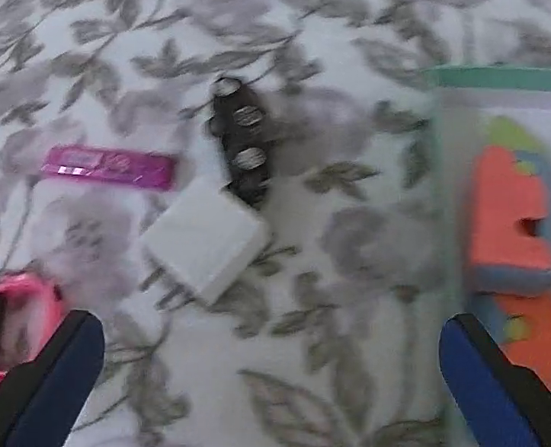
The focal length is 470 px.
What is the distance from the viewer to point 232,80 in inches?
8.78

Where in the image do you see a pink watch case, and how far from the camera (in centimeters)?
[8,327], 21.4 centimeters

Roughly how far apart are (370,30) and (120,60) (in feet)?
0.53

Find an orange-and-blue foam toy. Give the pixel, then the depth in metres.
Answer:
[515,228], 0.167 metres

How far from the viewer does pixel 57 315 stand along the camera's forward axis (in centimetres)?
20.9

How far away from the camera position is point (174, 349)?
0.20 metres

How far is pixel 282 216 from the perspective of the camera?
224 mm

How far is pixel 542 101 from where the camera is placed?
0.22 m

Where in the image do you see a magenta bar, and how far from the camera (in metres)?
[111,167], 0.235 metres

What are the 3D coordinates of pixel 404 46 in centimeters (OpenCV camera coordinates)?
(7.7, -10.4, 25.7)

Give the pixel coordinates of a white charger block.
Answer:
[204,241]

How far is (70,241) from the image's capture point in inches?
9.09

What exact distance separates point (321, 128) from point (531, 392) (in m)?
0.18

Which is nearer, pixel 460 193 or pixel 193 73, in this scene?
pixel 460 193

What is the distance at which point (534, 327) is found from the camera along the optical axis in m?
0.17

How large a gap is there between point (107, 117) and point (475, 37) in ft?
0.75

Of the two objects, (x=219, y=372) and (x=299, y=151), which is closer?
(x=219, y=372)

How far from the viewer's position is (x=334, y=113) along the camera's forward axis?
24.4cm

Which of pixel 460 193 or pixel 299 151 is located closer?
pixel 460 193

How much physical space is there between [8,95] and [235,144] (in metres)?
0.19

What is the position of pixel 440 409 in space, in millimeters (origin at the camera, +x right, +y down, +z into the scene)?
(69, 79, 179)
